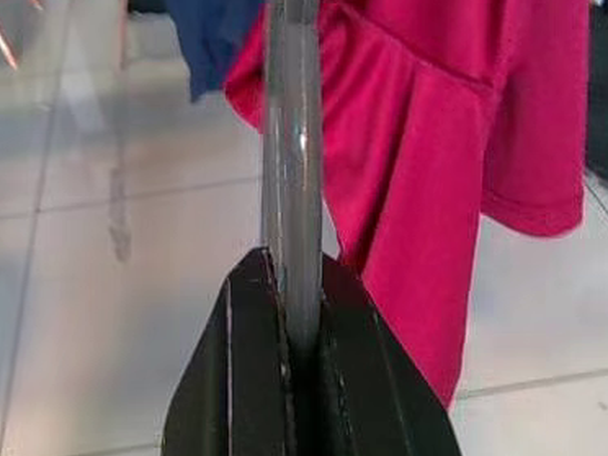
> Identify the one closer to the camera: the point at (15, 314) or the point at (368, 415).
the point at (368, 415)
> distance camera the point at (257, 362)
approximately 7.4 cm
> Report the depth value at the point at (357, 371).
approximately 7.4 cm
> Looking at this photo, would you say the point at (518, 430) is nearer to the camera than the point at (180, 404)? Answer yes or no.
no
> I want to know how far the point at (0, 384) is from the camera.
approximately 98.3 cm
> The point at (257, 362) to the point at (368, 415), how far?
approximately 1.3 cm
